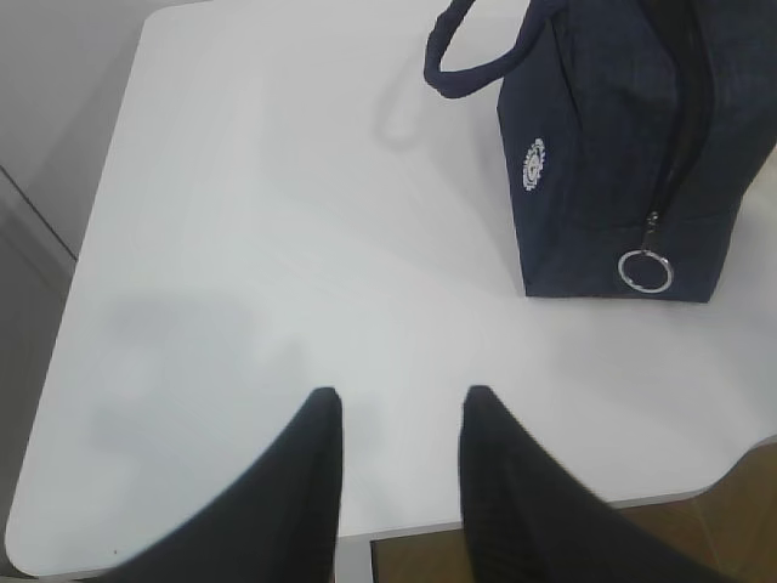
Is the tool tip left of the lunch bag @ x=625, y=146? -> yes
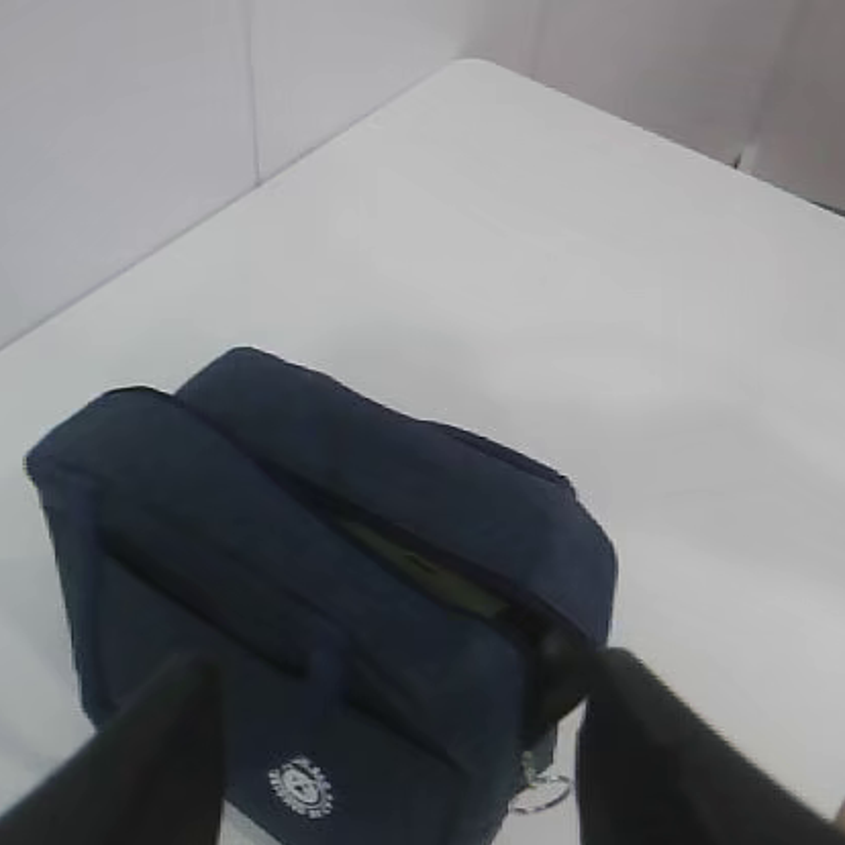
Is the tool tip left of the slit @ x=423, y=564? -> yes
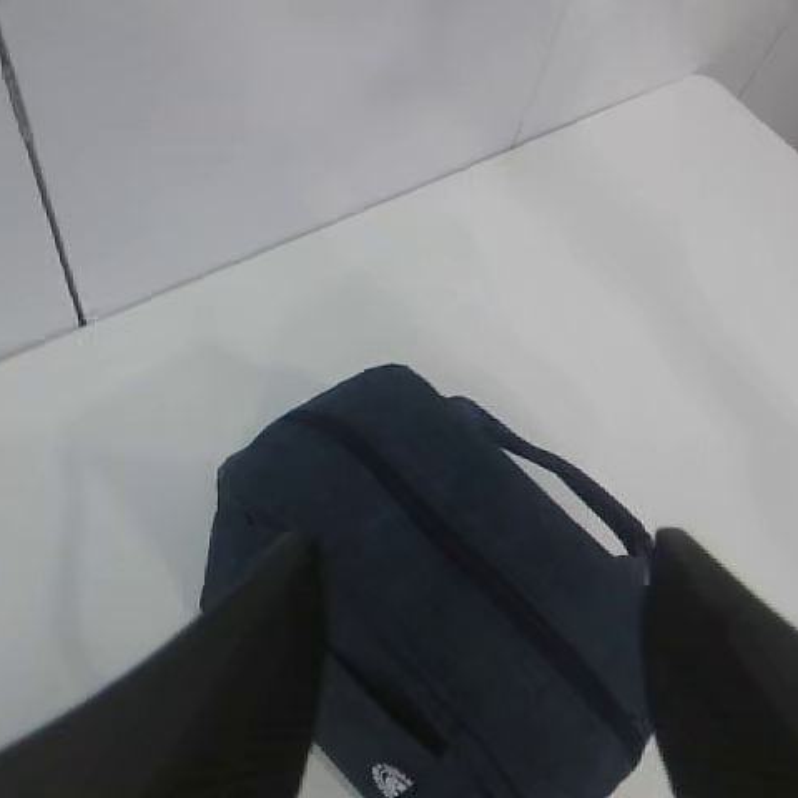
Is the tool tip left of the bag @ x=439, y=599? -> no
